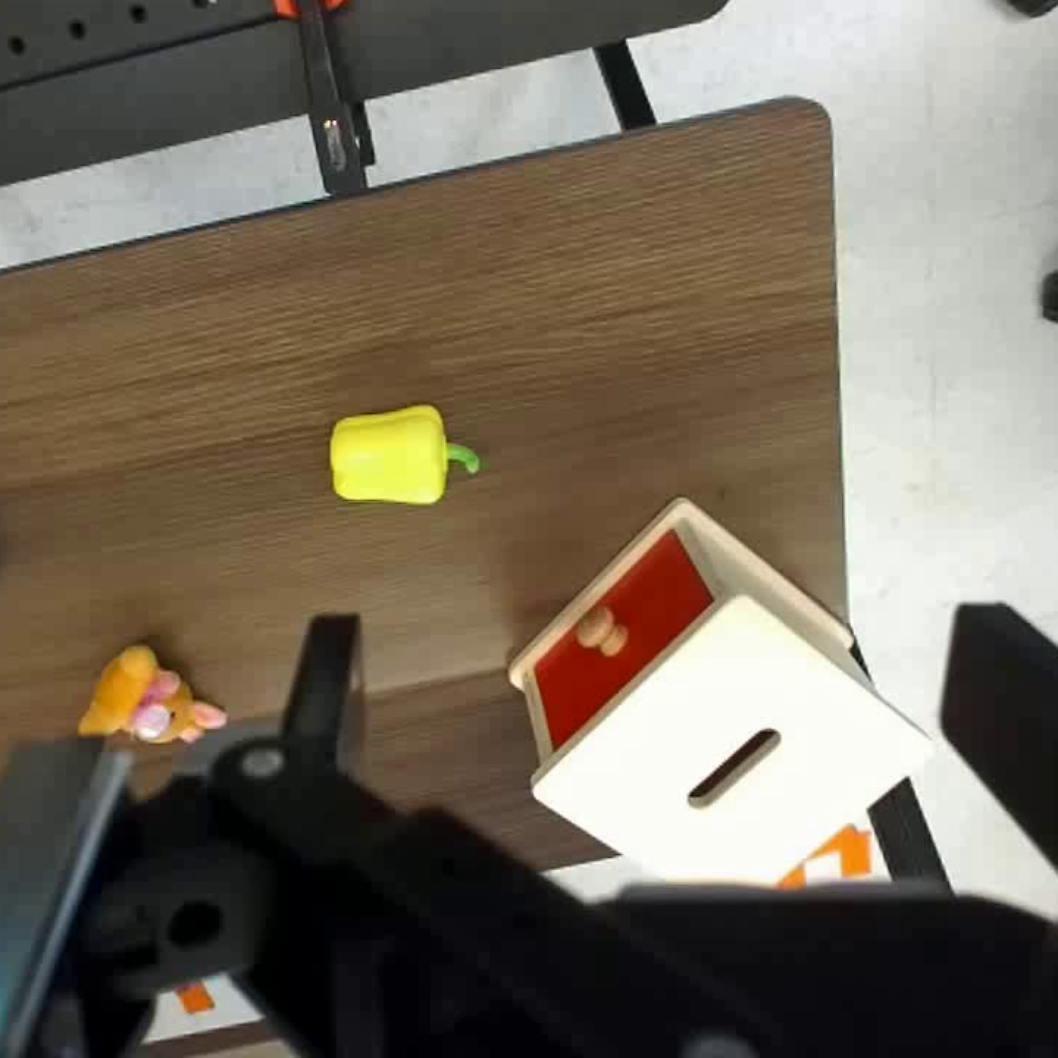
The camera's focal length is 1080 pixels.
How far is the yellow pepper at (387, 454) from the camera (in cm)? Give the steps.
True span ≈ 7.5 cm
Endpoints: (331, 454), (475, 454)
Apparent span = 475 − 331 = 144 px
Distance = focal length × true span / apparent span = 1080 × 7.5 / 144 = 56.2 cm
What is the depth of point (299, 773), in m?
0.113
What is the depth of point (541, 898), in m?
0.086
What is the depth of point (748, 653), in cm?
49.5
